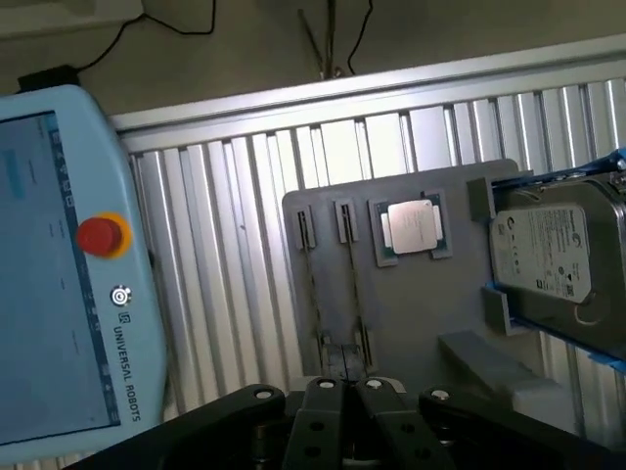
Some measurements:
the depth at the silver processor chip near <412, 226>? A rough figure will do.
That's 32 cm.

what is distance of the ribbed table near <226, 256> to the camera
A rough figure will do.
It's about 35 cm away.

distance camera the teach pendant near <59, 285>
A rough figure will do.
The teach pendant near <59, 285> sits about 31 cm away.

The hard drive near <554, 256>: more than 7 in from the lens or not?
Yes

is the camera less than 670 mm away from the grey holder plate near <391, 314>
Yes

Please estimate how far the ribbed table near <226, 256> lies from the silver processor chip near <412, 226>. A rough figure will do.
It comes to 17 cm.

